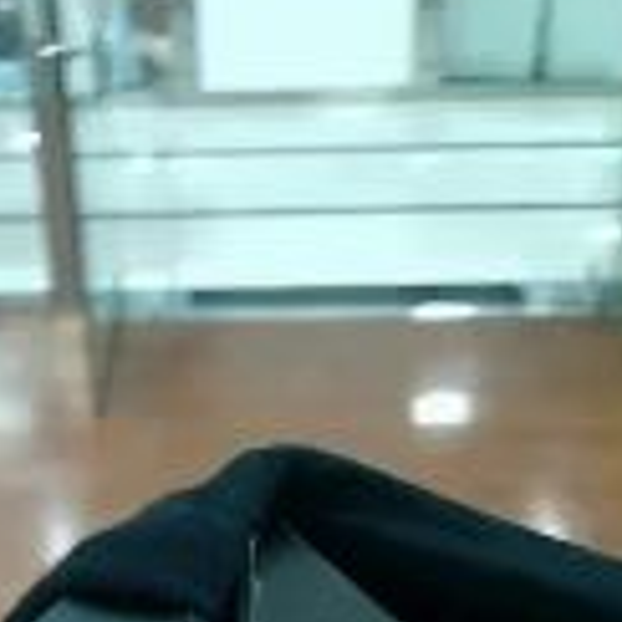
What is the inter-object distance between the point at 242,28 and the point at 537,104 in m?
0.37

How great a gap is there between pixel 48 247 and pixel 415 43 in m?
0.53

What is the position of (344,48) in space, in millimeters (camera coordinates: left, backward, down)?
(-39, -1483, -314)

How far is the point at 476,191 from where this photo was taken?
5.126 feet

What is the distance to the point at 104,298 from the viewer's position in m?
1.59

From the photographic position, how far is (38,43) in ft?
4.78

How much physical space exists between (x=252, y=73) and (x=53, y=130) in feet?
0.83

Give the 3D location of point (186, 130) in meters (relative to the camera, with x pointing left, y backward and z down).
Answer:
(0.154, -1.517, -0.224)

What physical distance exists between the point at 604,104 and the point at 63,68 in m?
0.66

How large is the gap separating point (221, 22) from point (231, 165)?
0.583ft

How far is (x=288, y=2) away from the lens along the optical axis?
1454 mm

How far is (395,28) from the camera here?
147.4 cm

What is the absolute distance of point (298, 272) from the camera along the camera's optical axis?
1.60 m

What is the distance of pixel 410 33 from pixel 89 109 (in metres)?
0.40

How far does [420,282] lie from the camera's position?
1612 mm

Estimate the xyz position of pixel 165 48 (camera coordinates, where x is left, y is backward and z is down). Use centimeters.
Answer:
(17.4, -147.1, -31.4)

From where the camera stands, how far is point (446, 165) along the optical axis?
60.97 inches

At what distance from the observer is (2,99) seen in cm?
149.3
